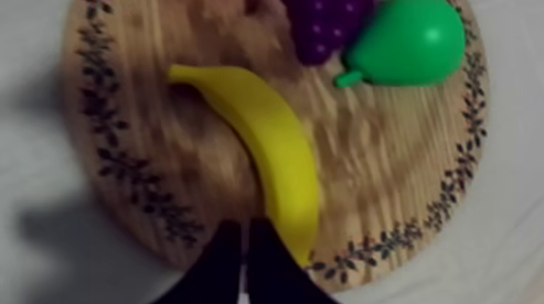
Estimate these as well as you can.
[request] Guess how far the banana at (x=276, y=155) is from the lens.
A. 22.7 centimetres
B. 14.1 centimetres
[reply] A
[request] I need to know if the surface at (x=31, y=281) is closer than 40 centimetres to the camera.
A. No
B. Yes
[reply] B
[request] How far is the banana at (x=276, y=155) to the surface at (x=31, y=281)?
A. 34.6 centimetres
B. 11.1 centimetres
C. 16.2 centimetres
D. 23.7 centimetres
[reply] C
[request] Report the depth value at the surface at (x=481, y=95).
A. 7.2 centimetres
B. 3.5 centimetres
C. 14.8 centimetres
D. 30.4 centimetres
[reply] D
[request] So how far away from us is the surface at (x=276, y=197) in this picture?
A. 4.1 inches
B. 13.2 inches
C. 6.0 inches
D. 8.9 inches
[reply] D
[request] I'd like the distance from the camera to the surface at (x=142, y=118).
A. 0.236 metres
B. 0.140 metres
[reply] A
